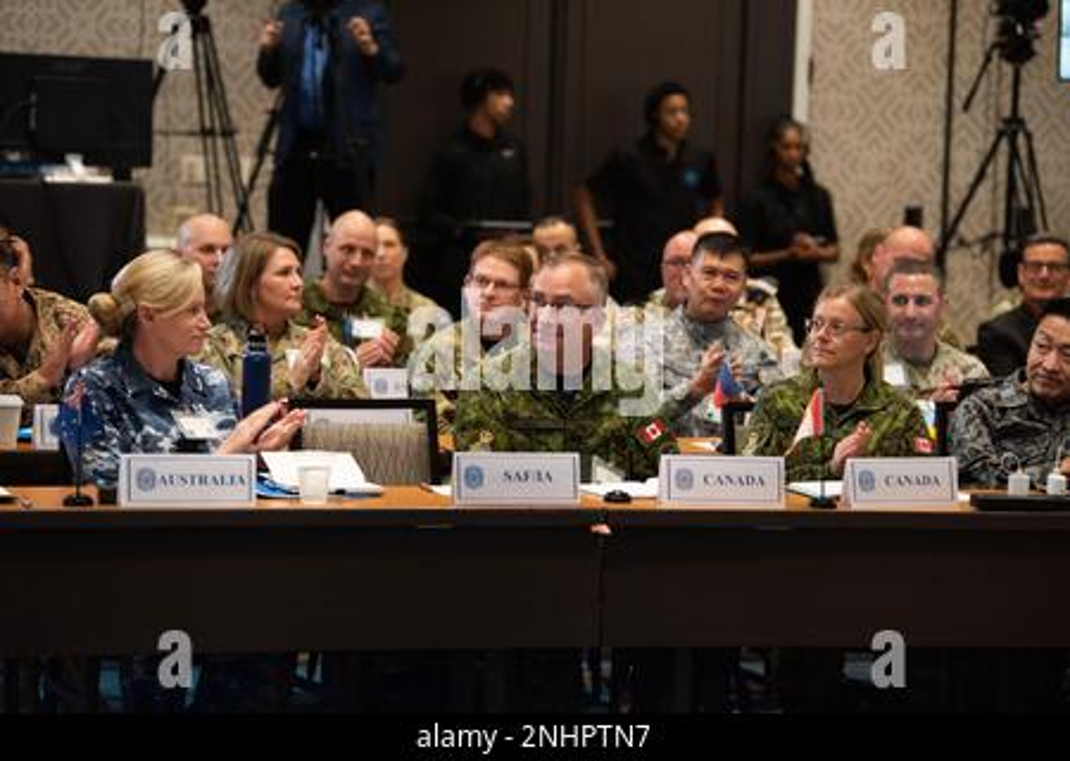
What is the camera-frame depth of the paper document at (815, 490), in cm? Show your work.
Edge pixels: (787, 488), (842, 488)
Real size across the view ≈ 13.0 cm
Apparent size = 842 - 787 = 55 px
Focal length ≈ 3100 px
Distance from the camera = focal length * real size / apparent size = 3100 * 13.0 / 55 = 732.7 cm
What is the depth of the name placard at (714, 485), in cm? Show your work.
Edge pixels: (658, 479), (786, 482)
Real size across the view ≈ 27.8 cm
Apparent size = sqrt((786 - 658)^2 + (482 - 479)^2) = 128 px
Distance from the camera = focal length * real size / apparent size = 3100 * 27.8 / 128 = 673.3 cm
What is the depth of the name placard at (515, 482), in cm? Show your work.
Edge pixels: (451, 478), (579, 478)
Real size across the view ≈ 27.5 cm
Apparent size = 579 - 451 = 128 px
Distance from the camera = focal length * real size / apparent size = 3100 * 27.5 / 128 = 666.0 cm
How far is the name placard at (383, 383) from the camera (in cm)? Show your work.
Edge pixels: (363, 383), (408, 383)
Real size across the view ≈ 13.7 cm
Apparent size = 408 - 363 = 45 px
Distance from the camera = focal length * real size / apparent size = 3100 * 13.7 / 45 = 943.8 cm
